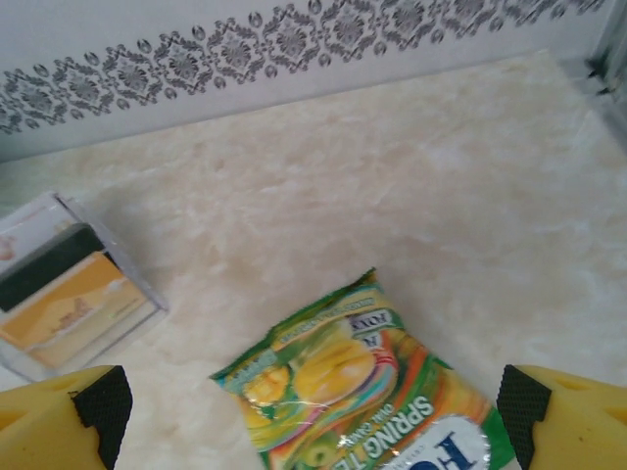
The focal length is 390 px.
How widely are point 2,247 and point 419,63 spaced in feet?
1.434

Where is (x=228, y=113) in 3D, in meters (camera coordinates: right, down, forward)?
(-0.102, -0.152, 0.463)

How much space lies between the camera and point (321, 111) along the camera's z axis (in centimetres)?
43.5

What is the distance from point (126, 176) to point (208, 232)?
0.486 ft

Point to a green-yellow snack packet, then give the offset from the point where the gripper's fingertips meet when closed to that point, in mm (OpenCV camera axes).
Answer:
[362,391], offset (29, 55, 136)

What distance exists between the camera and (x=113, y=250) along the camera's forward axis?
1.038ft

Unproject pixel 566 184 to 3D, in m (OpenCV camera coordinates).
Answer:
(0.212, -0.046, 0.320)

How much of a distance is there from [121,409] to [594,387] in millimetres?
104

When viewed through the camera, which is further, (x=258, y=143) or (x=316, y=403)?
(x=258, y=143)

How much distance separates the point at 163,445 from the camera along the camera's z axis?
0.265 meters

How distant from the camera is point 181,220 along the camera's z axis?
0.381 metres

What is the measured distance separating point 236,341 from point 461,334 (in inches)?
6.54

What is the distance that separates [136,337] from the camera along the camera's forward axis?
12.46 inches

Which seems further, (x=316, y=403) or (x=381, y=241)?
(x=381, y=241)

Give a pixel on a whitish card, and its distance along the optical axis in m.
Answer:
(31, 227), 0.314 m

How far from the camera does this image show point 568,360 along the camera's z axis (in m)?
0.246

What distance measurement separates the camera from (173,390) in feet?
0.935

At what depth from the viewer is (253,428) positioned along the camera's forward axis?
0.800ft

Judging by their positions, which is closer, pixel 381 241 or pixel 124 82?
pixel 381 241
